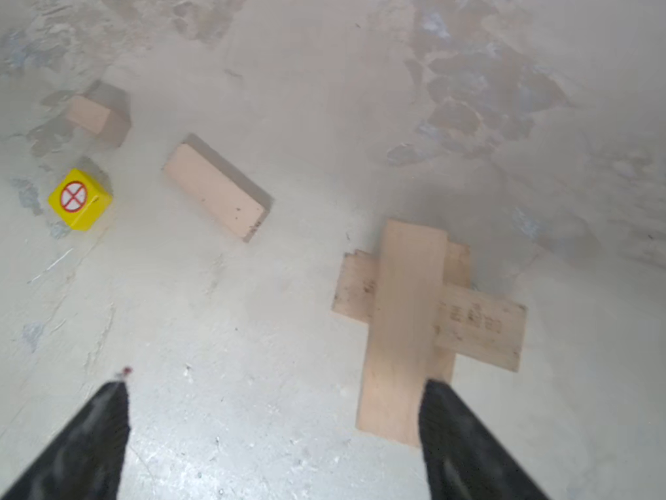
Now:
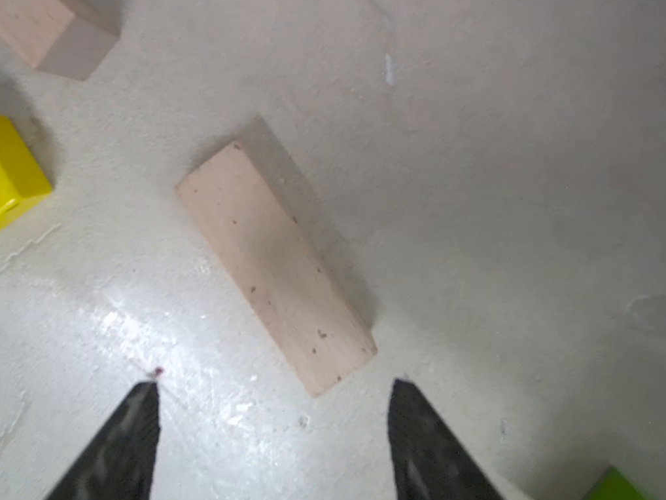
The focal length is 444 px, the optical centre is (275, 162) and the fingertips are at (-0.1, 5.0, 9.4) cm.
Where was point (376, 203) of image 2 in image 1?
[255, 151]
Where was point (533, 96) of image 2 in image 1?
[310, 84]
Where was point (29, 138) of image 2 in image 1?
[100, 179]
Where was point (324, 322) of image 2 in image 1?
[237, 202]
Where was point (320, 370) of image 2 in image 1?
[241, 226]
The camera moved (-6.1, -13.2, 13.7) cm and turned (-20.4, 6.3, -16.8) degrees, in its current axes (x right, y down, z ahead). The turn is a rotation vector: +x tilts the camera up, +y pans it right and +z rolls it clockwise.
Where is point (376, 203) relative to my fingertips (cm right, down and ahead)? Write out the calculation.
Match in image 1: (255, 151)
Lens distortion: small
With the camera's turn undone = (255, 151) rotated by (20.4, -6.3, 16.8) degrees = (231, -28)
Shift in y = -28 - 203 = -231 px
Pixels from centre = -28 - 162 = -190 px
Depth = (focal length · move down - pixels from centre · move ahead) / shift = (444 · (-13.2) - (-190) · 13.7) / (-231) = (-5860.8 - (-2603)) / (-231) = -3257.8 / (-231) = 14.1 cm
Right of the camera = (x - centre x) · depth / focal length = (376 - 275) · 14.1 / 444 = 3.2 cm
Down from the camera = (y - centre y) · depth / focal length = (203 - 162) · 14.1 / 444 = 1.3 cm
Offset = (right, down, depth) - fingertips = (3.2, 1.3, 14.1) - (-0.1, 5.0, 9.4) = (3.3, -3.7, 4.7) cm
If I closed now, would that point be between the fingertips? no
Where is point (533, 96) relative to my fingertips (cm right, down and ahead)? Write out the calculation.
Match in image 1: (310, 84)
Lens distortion: small
With the camera's turn undone = (310, 84) rotated by (20.4, -6.3, 16.8) degrees = (312, -86)
Shift in x = 312 - 533 = -221 px
Pixels from centre = 312 - 275 = 37 px
Depth = (focal length · move right - pixels from centre · move ahead) / shift = (444 · (-6.1) - 37 · 13.7) / (-221) = (-2708.4 - 506.9) / (-221) = -3215.3 / (-221) = 14.5 cm
Right of the camera ≈ 8.4 cm
Down from the camera ≈ -2.0 cm
Offset = (right, down, depth) - fingertips = (8.4, -2.0, 14.5) - (-0.1, 5.0, 9.4) = (8.5, -7.0, 5.1) cm
If I closed now, would that point be between the fingertips? no
